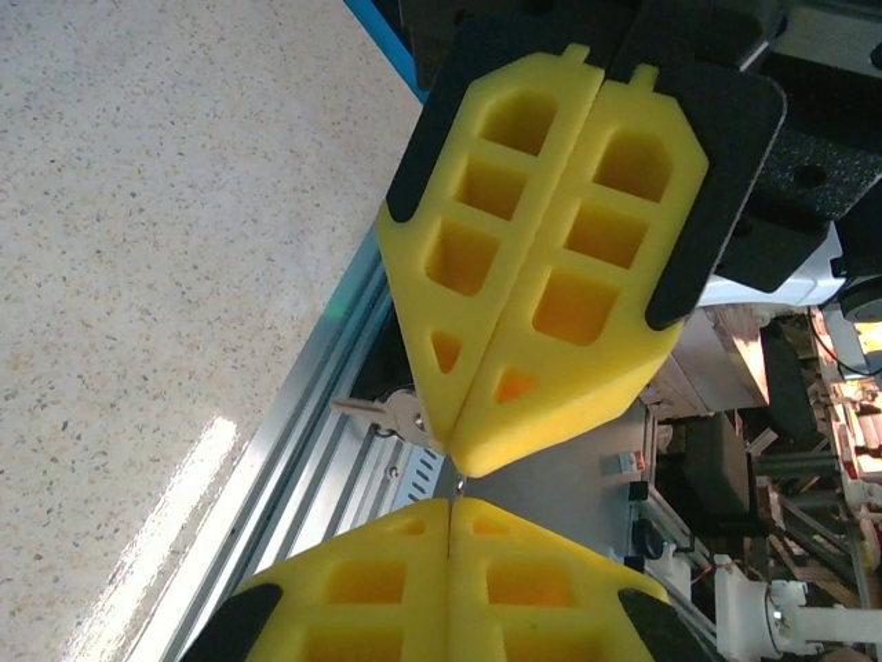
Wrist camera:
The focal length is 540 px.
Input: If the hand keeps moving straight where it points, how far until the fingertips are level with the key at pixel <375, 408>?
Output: 28.9 cm
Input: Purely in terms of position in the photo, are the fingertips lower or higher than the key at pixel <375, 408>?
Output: lower
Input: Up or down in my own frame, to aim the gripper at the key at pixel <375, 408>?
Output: down
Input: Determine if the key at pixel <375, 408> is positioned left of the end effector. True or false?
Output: true
